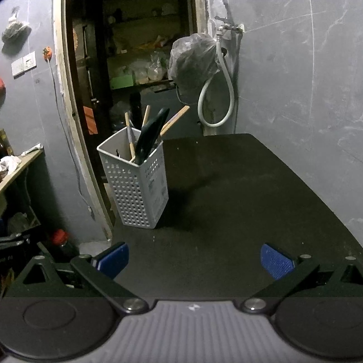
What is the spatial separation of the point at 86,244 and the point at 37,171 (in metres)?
0.650

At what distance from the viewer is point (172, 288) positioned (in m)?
0.286

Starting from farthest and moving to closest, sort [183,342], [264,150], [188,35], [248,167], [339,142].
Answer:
1. [188,35]
2. [264,150]
3. [248,167]
4. [339,142]
5. [183,342]

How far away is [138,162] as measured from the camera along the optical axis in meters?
0.328

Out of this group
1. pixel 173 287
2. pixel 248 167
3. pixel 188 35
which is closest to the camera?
pixel 173 287

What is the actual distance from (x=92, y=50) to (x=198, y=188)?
1.687 m

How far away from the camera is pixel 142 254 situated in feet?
1.145

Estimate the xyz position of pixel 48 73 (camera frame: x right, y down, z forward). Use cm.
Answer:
(-70.4, -57.3, 82.0)

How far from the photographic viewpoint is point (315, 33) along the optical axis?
0.311 meters

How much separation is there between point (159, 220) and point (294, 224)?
0.280 metres

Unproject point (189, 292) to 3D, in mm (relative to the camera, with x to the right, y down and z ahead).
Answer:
(10, 164, 277)

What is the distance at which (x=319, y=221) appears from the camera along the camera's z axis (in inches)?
14.30

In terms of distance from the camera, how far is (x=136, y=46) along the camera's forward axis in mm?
1844

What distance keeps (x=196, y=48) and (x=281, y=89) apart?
1.302 feet

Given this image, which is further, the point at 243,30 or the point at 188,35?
the point at 188,35

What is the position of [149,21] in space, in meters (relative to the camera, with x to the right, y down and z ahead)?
(-0.372, -1.701, 1.710)

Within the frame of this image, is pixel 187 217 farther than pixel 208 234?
Yes

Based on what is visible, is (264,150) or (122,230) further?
(264,150)

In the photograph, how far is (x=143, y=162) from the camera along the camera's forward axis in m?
0.334

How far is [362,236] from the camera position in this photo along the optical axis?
0.922 feet

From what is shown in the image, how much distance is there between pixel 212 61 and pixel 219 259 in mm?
787

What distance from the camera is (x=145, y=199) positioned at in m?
0.359

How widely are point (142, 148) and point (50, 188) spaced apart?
1.143 m
